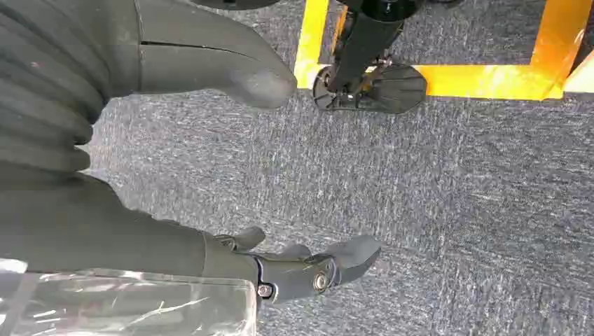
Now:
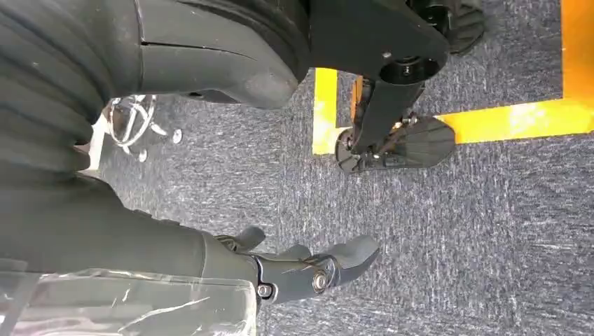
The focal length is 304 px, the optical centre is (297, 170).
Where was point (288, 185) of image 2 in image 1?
[264, 115]
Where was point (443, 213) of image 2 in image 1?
[401, 158]
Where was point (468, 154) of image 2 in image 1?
[435, 106]
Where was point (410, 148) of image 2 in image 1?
[383, 93]
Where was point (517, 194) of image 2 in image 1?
[468, 148]
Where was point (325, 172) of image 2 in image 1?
[301, 106]
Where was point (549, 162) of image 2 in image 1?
[501, 123]
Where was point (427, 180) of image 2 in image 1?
[393, 126]
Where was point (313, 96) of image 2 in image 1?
[300, 28]
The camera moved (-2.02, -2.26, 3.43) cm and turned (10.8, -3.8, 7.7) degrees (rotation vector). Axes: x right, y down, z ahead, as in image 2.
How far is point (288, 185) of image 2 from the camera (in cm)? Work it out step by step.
In image 1: (264, 115)
Lens distortion: small
With the camera's turn undone = (264, 115) rotated by (-10.8, 3.8, -7.7) degrees = (282, 176)
Disparity in y = 176 - 185 = -9 px, too small to triangulate
Depth by eye ≈ 81.6 cm
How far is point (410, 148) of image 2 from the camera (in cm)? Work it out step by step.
In image 1: (383, 93)
Lens distortion: small
With the camera's turn undone = (383, 93) rotated by (-10.8, 3.8, -7.7) degrees = (395, 139)
Disparity in x = 395 - 410 = -15 px
Pixels from centre = 395 - 297 = 98 px
Depth = (focal length × move right - pixels from centre × move ahead) / disparity = (304 × (-2.02) - 98 × 3.43) / (-15) = (-614.08 - 336.14) / (-15) = -950.22 / (-15) = 63.3 cm
